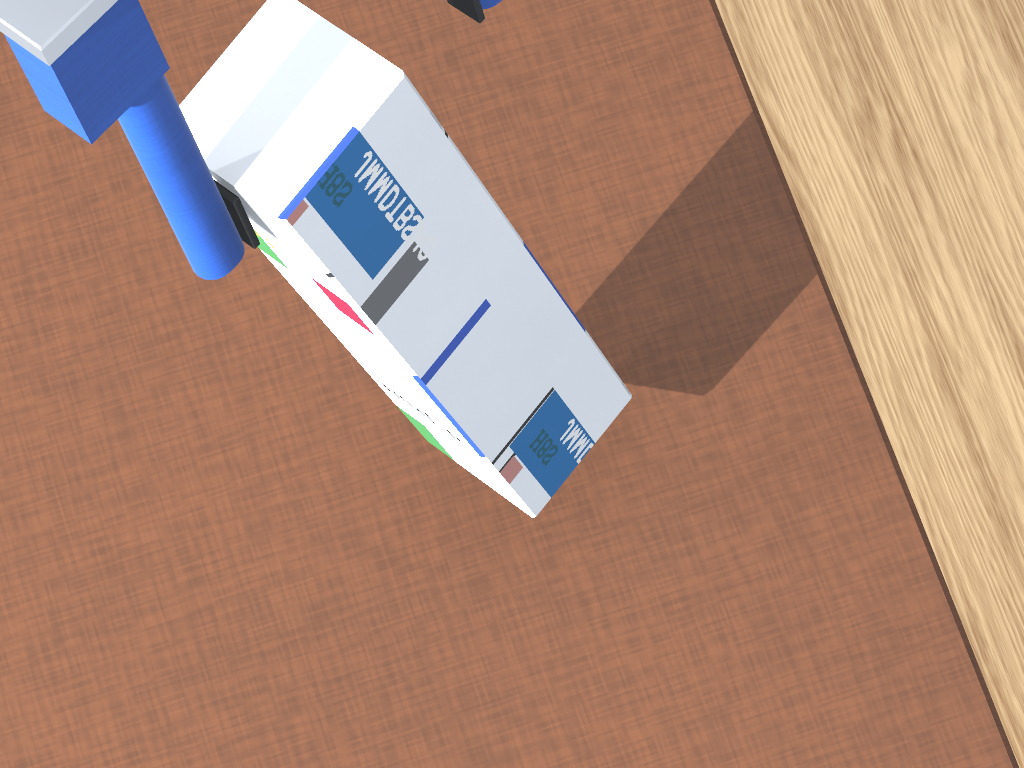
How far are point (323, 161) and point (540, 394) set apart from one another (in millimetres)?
143

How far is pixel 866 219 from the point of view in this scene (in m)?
1.941

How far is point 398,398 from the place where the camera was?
86.9 centimetres

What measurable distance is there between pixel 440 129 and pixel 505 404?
0.110m

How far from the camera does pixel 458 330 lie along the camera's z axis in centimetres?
80.8

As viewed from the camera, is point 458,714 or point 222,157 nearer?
point 222,157

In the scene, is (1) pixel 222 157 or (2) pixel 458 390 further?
(2) pixel 458 390

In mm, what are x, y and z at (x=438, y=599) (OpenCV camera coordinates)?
(-20, 57, 911)

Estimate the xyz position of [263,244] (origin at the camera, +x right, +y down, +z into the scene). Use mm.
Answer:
(-57, -32, 787)

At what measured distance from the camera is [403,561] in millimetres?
915

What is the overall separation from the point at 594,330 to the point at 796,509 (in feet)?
0.244

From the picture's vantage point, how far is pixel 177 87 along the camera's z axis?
3.152 ft

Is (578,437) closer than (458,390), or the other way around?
(458,390)

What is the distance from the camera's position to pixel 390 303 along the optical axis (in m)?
0.779

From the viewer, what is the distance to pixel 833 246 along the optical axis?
193.5 centimetres

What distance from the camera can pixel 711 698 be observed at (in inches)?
35.52

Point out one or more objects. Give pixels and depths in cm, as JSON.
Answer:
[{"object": "box", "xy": [403, 251], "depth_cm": 77.1}]

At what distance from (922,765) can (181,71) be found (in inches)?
11.11
